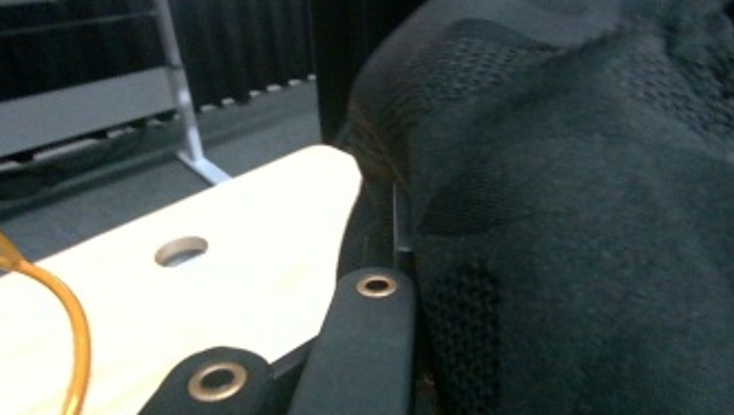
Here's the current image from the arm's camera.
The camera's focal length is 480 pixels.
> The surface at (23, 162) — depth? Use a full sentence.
The distance between the camera and the surface at (23, 162) comes out to 1.907m.
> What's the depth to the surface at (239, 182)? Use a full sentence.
The depth of the surface at (239, 182) is 0.591m.
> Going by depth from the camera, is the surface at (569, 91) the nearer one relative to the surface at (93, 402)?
yes
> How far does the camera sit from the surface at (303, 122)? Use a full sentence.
The image puts the surface at (303, 122) at a depth of 2.264m.
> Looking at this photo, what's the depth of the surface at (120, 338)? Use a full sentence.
Seen from the camera, the surface at (120, 338) lies at a depth of 0.388m.
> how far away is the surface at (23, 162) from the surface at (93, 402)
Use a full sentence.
The surface at (93, 402) and the surface at (23, 162) sit about 1.958m from each other.
